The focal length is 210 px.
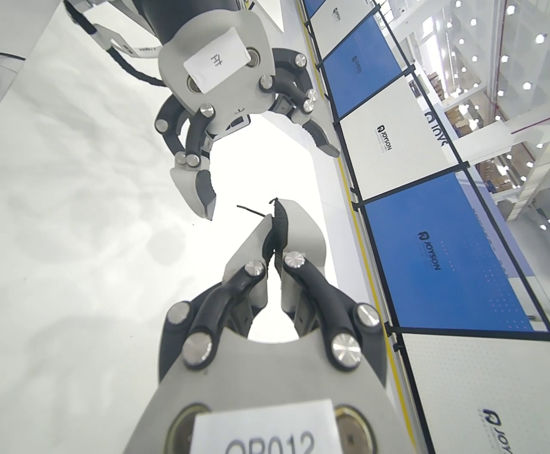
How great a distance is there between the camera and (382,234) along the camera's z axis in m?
2.271

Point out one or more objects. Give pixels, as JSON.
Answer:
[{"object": "zip tie", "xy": [252, 211]}]

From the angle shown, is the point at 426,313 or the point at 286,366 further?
the point at 426,313

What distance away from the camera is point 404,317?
2.000 metres

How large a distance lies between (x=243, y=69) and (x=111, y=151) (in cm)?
21.6

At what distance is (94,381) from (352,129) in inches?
123.35

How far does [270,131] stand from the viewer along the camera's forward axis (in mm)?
514

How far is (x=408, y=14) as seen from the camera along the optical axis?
324.4 centimetres

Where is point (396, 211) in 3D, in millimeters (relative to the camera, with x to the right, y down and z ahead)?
(1345, -57, 2189)

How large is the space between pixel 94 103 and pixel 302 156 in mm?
483

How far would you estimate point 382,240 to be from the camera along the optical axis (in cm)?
225.5

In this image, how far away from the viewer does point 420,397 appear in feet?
5.325

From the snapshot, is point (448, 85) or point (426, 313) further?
point (448, 85)

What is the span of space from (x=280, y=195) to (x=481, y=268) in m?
2.197

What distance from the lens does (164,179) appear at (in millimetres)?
273

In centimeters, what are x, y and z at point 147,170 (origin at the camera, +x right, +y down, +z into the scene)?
(-17.8, -6.2, 26.0)

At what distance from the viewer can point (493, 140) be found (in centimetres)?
326.5
